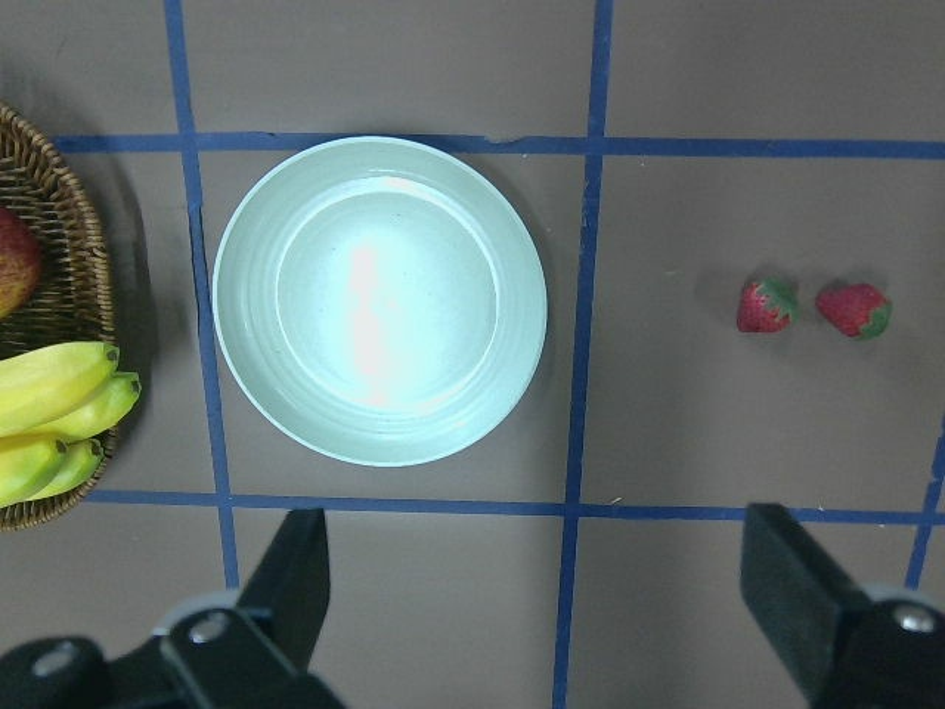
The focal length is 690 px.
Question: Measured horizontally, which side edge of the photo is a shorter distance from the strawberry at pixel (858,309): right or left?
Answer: Right

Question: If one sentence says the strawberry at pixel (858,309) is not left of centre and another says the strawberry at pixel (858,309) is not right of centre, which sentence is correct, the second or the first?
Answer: The first

